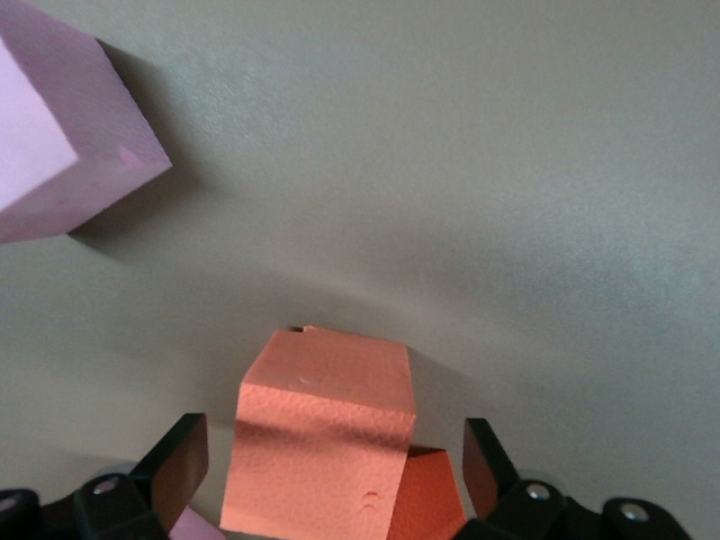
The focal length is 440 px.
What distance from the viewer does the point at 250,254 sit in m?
0.196

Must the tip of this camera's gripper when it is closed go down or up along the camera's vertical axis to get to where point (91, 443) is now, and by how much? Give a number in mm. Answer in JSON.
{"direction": "down", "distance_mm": 23}

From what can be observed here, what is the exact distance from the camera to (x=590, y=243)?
0.192 m

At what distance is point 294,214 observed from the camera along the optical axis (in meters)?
0.192

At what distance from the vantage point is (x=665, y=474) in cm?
21.7

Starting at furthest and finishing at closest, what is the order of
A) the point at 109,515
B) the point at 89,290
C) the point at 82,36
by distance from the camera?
the point at 89,290
the point at 82,36
the point at 109,515

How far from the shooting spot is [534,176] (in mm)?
186

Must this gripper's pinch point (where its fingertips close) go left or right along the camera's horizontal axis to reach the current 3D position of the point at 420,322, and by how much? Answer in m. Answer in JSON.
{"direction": "right", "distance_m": 0.036}

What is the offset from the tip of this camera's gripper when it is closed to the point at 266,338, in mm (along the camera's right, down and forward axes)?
(-35, -33, 41)

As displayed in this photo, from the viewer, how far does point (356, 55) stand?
177mm

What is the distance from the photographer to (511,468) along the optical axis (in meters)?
0.117

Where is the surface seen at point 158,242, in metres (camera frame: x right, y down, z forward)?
(-0.093, -0.015, 0.196)

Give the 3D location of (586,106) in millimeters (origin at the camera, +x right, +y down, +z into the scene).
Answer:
(93, -70, 180)

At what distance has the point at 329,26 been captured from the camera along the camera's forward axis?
175 mm

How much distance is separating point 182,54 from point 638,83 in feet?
0.618

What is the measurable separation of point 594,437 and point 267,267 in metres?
0.179

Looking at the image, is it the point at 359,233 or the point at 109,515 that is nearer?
the point at 109,515

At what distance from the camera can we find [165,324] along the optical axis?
0.670 ft

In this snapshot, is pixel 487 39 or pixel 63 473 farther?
pixel 63 473

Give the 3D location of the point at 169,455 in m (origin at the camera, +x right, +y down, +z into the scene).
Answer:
(-0.055, 0.051, 0.123)

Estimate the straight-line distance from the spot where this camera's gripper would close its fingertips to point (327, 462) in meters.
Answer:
0.017

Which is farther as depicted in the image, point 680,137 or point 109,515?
point 680,137

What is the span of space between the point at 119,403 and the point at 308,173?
5.77 inches

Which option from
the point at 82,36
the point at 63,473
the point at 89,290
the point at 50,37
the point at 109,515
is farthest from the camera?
the point at 63,473

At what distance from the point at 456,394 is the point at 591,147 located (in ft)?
0.412

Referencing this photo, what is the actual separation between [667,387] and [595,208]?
0.096 metres

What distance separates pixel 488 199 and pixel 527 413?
0.346 feet
